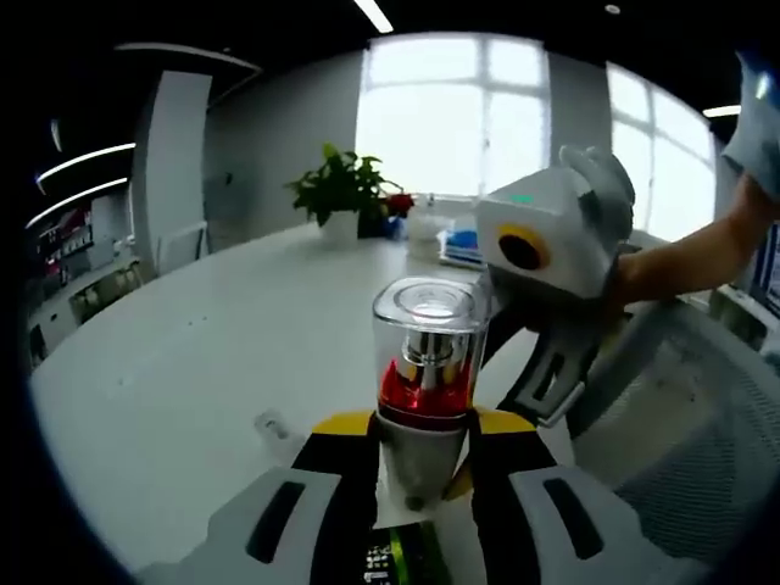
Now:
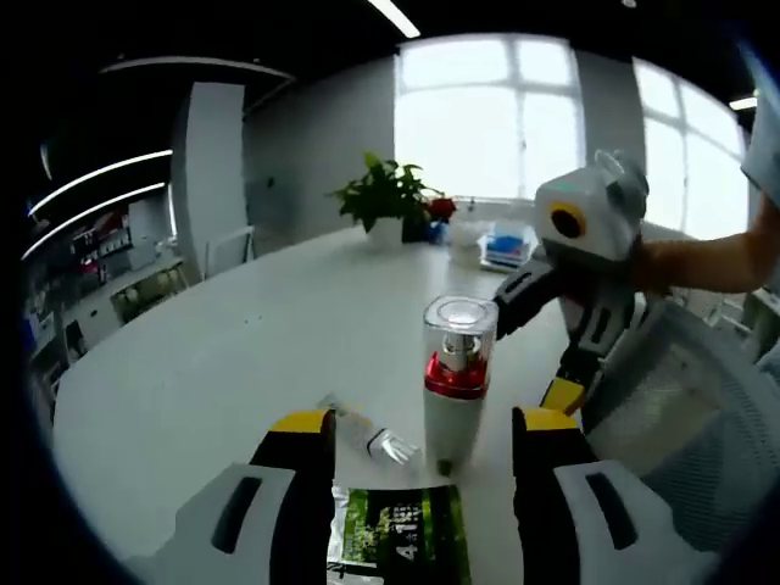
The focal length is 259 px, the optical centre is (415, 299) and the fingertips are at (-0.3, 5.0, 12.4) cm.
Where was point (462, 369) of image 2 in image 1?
[433, 388]
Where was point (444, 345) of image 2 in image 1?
[405, 352]
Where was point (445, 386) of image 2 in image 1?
[409, 415]
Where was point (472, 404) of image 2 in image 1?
[450, 435]
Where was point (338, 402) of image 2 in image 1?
[280, 419]
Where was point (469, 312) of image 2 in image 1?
[445, 301]
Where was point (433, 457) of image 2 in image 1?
[400, 491]
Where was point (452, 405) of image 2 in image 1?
[422, 437]
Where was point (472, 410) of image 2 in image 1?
[450, 441]
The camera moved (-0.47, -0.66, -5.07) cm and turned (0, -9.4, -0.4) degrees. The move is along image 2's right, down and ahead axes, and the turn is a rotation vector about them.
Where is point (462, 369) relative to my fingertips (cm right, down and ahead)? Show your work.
Match in image 1: (433, 388)
Lens distortion: small
With the camera's turn undone = (433, 388) rotated by (0, 9.4, 0.4) degrees = (476, 391)
Parallax in y = 391 - 369 = 22 px
Pixels from centre = 391 - 299 = 92 px
Depth = (focal length * move down - pixels from centre * move ahead) / parallax = (259 * (-0.66) - 92 * (-5.07)) / 22 = (-170.94 - (-466.44)) / 22 = 295.5 / 22 = 13.4 cm
Right of the camera: about 2.5 cm
Down from the camera: about 3.8 cm
Offset = (right, down, depth) - fingertips = (2.5, 3.8, 13.4) - (-0.3, 5.0, 12.4) = (2.8, -1.2, 1.0) cm
Between the fingers? maybe
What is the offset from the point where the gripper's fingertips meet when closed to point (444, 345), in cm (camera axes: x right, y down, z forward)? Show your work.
Match in image 1: (405, 352)
Lens distortion: small
With the camera's turn undone = (405, 352) rotated by (0, 9.4, 0.4) degrees = (447, 352)
Parallax in y = 352 - 345 = 7 px, too small to triangulate
Depth by eye: about 13.2 cm
Right of the camera = (x - centre x) * depth / focal length = (444 - 415) * 13.2 / 259 = 1.5 cm
Down from the camera = (y - centre y) * depth / focal length = (345 - 299) * 13.2 / 259 = 2.3 cm
Offset = (right, down, depth) - fingertips = (1.5, 2.3, 13.2) - (-0.3, 5.0, 12.4) = (1.8, -2.7, 0.8) cm
Between the fingers? no
